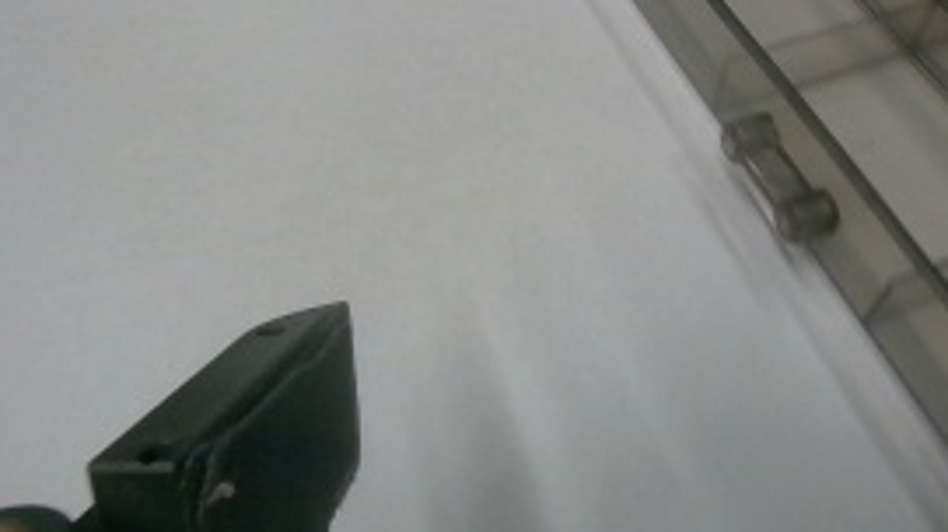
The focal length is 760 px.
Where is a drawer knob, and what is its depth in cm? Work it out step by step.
Position in the image: (781, 187)
Endpoints: (741, 115), (818, 237)
Size in the image = sqrt((818 - 741)^2 + (237 - 115)^2) = 144 px
Real size ≈ 3.4 cm
Depth = focal length * real size / size in the image = 760 * 3.4 / 144 = 17.9 cm
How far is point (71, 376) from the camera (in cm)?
15.5
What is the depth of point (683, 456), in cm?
15.3
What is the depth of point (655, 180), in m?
0.19
